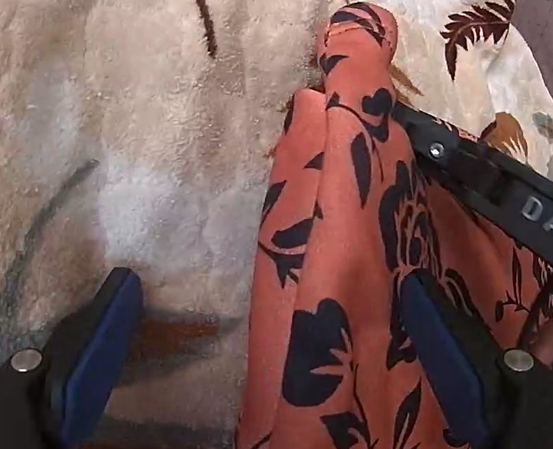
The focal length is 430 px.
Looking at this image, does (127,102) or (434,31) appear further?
(434,31)

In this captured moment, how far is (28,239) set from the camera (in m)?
0.096

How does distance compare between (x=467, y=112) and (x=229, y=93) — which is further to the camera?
(x=467, y=112)

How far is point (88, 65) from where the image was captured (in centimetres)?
11.5

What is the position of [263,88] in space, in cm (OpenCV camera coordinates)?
(-0.5, -5.1, 15.4)

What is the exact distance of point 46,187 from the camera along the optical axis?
0.102 metres

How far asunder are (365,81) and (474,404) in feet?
0.313

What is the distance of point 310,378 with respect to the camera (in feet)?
0.356

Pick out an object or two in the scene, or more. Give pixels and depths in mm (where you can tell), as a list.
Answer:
- orange floral garment (340, 346)
- leaf-print blanket (74, 74): 111 mm

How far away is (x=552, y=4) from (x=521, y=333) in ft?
1.202

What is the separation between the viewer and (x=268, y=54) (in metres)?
0.155

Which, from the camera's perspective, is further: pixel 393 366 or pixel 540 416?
pixel 393 366

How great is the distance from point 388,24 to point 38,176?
0.130 m

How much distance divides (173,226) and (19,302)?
5.4cm

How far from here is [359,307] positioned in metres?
0.118

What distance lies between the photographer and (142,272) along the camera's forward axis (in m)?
0.123

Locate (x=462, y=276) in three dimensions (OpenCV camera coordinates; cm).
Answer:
(8.4, 2.6, 18.2)

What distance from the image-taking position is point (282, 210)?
12.6 cm
